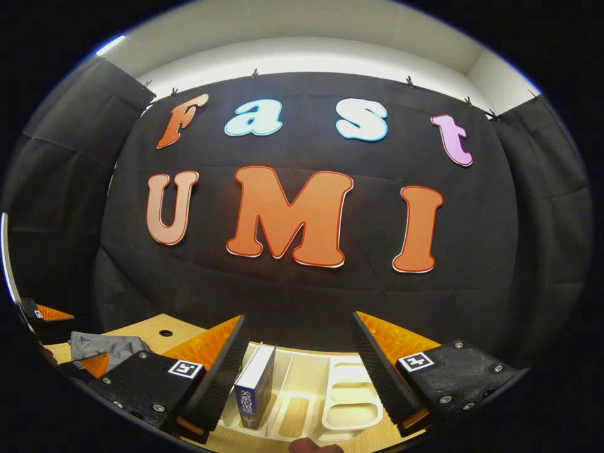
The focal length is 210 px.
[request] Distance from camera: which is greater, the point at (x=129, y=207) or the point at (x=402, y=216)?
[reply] The point at (x=129, y=207)
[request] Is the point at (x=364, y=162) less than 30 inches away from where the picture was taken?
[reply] Yes
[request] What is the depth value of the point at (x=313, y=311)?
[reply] 22.1 inches
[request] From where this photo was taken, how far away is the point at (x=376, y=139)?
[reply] 22.0 inches
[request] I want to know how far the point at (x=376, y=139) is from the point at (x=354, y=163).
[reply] 5.2 inches
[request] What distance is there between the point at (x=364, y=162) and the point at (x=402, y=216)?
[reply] 8.4 inches
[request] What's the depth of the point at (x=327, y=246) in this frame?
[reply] 21.7 inches
